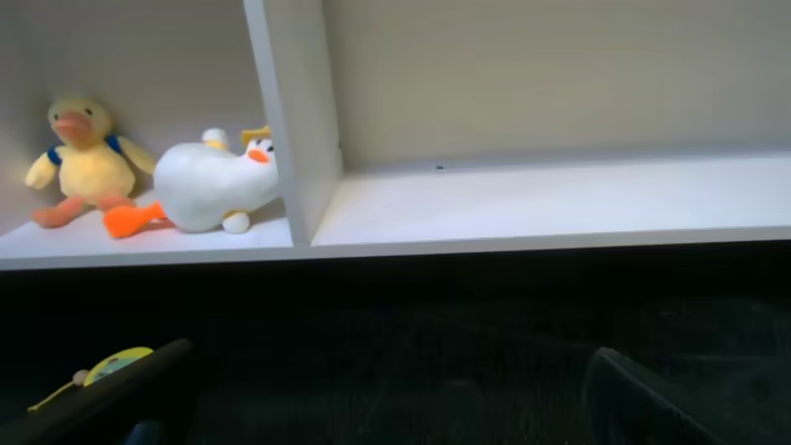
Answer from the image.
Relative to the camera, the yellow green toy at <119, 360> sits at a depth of thirteen inches.
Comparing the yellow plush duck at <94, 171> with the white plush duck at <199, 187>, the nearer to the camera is the white plush duck.
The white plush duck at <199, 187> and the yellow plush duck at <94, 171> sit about seven inches from each other.
